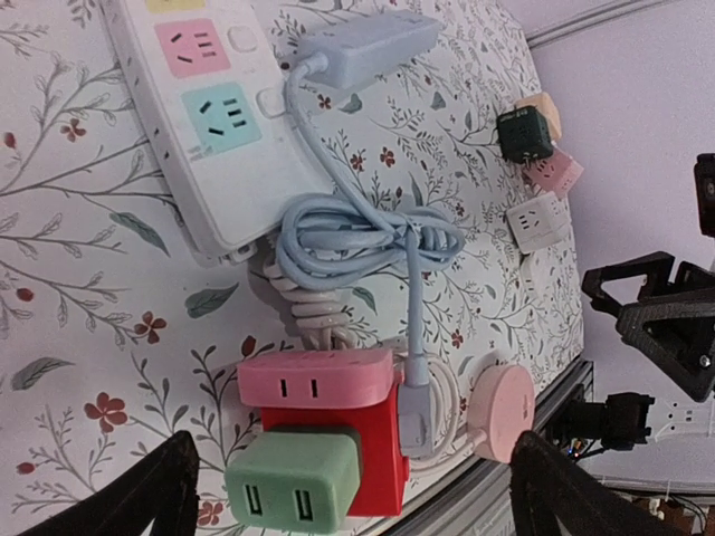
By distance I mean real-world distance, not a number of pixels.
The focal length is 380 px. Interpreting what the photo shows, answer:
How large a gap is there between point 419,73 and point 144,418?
36.6cm

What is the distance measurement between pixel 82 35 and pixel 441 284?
317 millimetres

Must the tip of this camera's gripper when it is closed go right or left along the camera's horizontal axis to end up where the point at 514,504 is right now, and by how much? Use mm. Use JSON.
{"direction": "right", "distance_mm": 45}

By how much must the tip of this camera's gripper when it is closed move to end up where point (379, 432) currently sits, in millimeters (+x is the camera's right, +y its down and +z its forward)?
(10, 17, 52)

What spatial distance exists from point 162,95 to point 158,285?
8.9 cm

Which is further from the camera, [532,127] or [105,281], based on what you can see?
[532,127]

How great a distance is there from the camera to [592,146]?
66.5 cm

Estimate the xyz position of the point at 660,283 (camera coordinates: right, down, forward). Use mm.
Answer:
(228, 15, 220)

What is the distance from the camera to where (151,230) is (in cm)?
16.7

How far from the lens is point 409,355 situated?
6.73 inches

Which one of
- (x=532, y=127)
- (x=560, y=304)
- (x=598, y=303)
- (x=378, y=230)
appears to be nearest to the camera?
(x=378, y=230)

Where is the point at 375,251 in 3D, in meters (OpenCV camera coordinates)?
(0.012, -0.006, 0.213)

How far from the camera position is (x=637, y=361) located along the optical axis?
62.1 centimetres

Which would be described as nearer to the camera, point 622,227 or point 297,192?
point 297,192

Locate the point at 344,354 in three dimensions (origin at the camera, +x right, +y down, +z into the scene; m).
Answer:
(-0.004, 0.039, 0.160)

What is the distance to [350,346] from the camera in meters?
0.225

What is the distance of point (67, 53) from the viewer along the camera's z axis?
0.448ft

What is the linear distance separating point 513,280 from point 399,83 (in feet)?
0.852

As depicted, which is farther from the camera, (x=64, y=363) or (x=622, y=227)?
(x=622, y=227)

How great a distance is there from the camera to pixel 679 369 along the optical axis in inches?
6.06

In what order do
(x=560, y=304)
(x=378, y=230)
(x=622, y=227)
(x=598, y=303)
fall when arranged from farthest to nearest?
(x=622, y=227), (x=560, y=304), (x=598, y=303), (x=378, y=230)

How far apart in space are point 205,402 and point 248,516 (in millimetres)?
78

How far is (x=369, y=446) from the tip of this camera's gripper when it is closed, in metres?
0.058

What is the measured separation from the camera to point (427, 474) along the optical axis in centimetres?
28.1

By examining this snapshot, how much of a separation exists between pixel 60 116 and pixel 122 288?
0.091 metres

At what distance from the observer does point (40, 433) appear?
116 millimetres

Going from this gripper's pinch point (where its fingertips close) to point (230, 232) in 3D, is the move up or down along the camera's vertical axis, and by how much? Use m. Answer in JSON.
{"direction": "up", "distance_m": 0.066}
